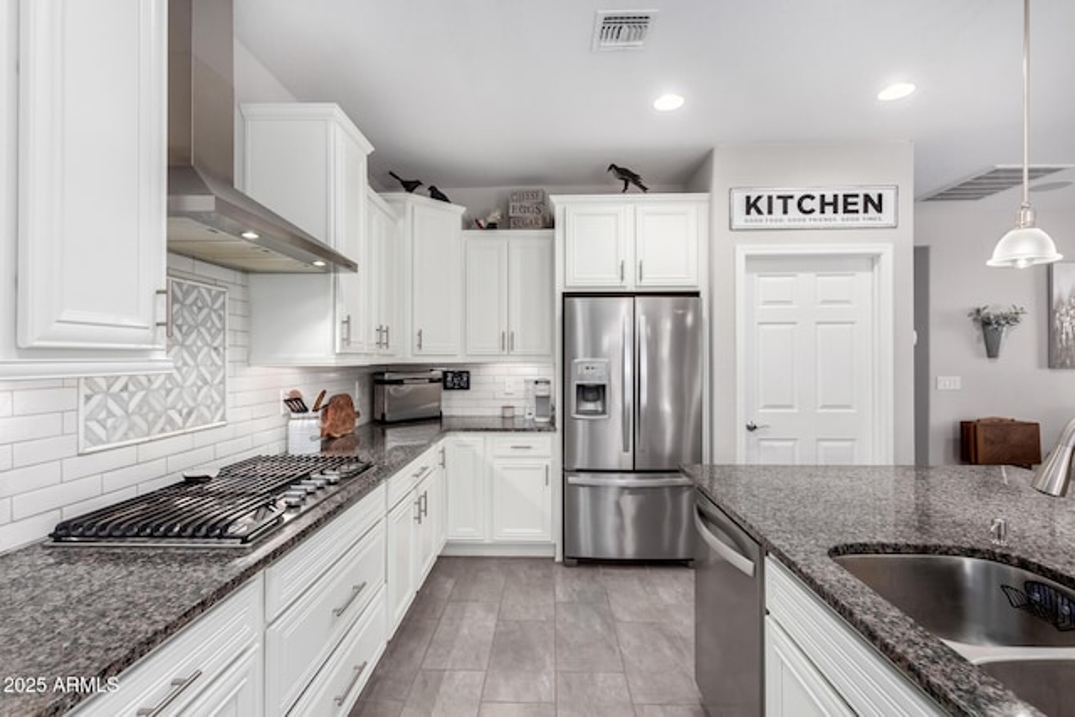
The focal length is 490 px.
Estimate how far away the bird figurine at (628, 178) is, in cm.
347.6
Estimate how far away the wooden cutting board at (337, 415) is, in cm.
286.1
